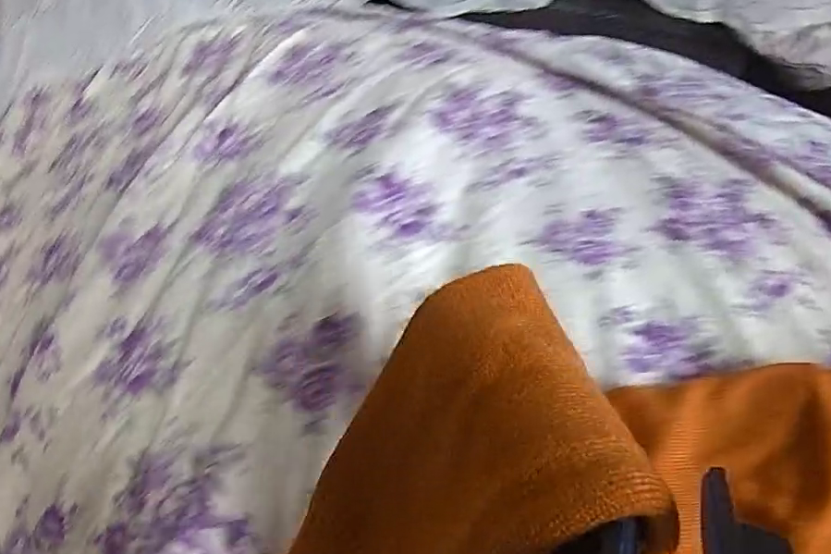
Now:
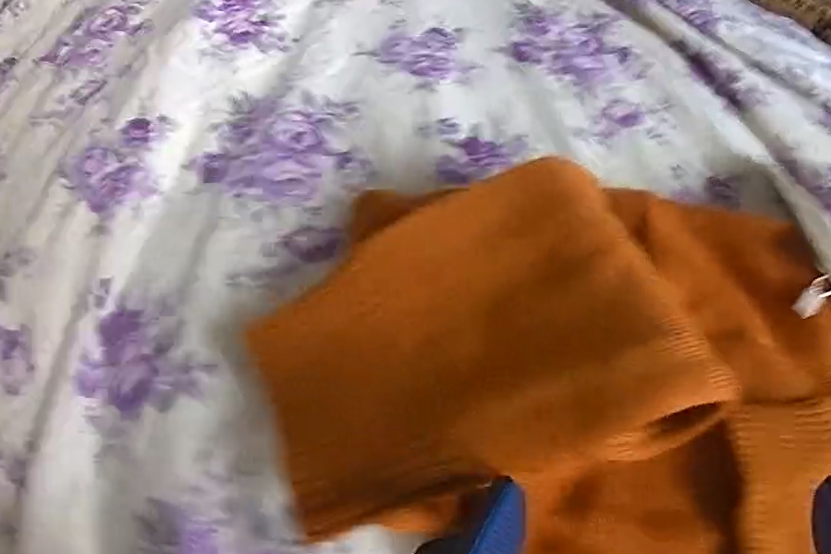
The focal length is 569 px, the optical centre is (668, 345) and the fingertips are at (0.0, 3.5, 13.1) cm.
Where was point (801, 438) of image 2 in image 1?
out of view
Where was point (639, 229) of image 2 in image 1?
[805, 401]
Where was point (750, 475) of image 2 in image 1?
out of view
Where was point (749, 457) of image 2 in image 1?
out of view
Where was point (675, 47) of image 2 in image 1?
[805, 205]
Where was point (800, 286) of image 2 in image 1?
out of view
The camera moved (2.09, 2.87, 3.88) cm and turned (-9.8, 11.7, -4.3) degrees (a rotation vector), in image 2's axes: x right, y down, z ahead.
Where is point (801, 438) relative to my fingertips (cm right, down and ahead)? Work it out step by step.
Match in image 1: out of view, so can't triangulate
Depth by eye ≈ 18.5 cm
Right of the camera ≈ 4.5 cm
Down from the camera ≈ 3.1 cm
Offset = (right, down, depth) − fingertips = (4.5, 3.1, 18.5) − (0.0, 3.5, 13.1) = (4.5, -0.4, 5.4) cm
If I closed now, would that point be between the fingertips? no
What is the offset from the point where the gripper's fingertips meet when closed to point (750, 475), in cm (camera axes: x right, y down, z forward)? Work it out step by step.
Match in image 1: out of view, so can't triangulate
Depth by eye ≈ 16.8 cm
Right of the camera = (x − centre x) × depth / focal length = (750 − 668) × 16.8 / 569 = 2.4 cm
Down from the camera = (y − centre y) × depth / focal length = (475 − 345) × 16.8 / 569 = 3.8 cm
Offset = (right, down, depth) − fingertips = (2.4, 3.8, 16.8) − (0.0, 3.5, 13.1) = (2.4, 0.3, 3.7) cm
If I closed now, would that point be between the fingertips? no
